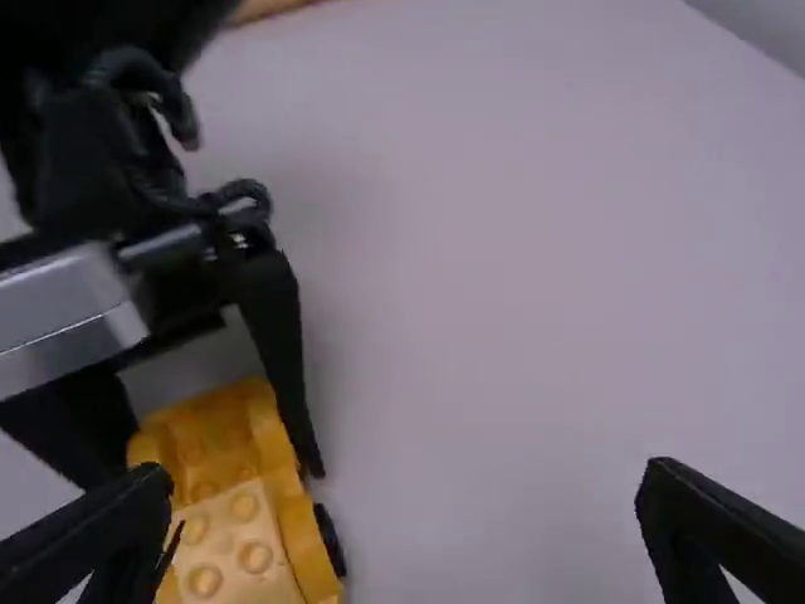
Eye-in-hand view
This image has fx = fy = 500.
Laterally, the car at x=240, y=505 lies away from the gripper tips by 2 in left.
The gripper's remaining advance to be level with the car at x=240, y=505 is 2 in.
